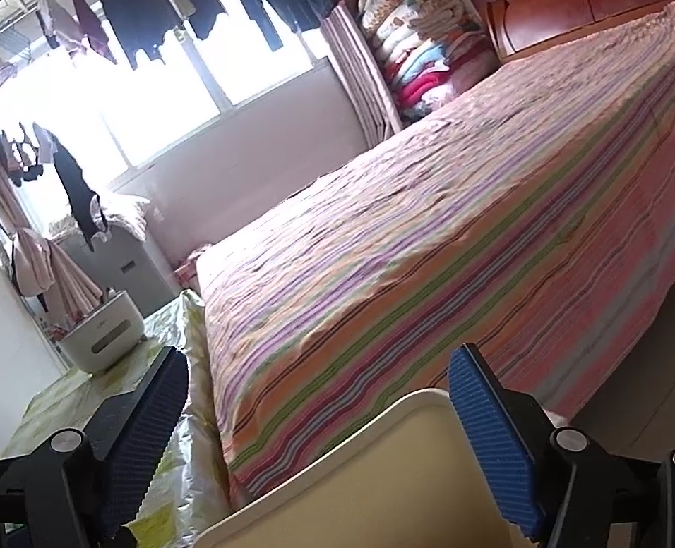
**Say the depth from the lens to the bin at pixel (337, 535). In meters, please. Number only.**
0.26

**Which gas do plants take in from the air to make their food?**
Carbon dioxide

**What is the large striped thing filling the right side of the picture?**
It is a bed covered with a colourful striped sheet.

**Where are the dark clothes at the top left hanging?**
They are hanging in front of the bright window.

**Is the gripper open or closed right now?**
It's open.

